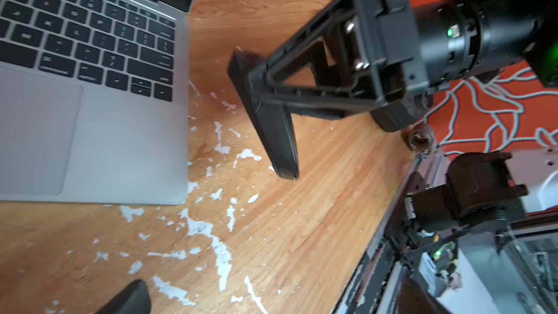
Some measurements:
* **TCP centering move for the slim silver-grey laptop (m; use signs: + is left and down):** 0.184, -0.083
